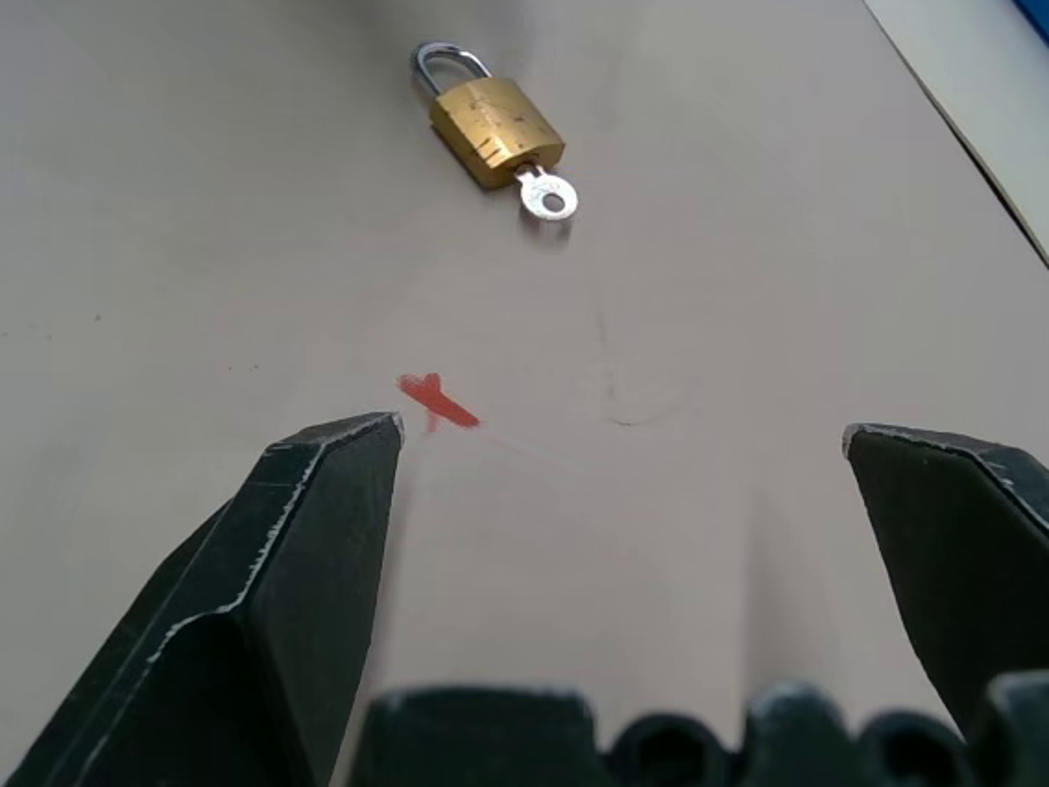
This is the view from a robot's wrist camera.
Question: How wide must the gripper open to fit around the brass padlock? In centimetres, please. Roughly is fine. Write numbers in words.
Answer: Two centimetres

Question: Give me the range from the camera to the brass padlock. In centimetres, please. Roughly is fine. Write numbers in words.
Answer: Sixteen centimetres

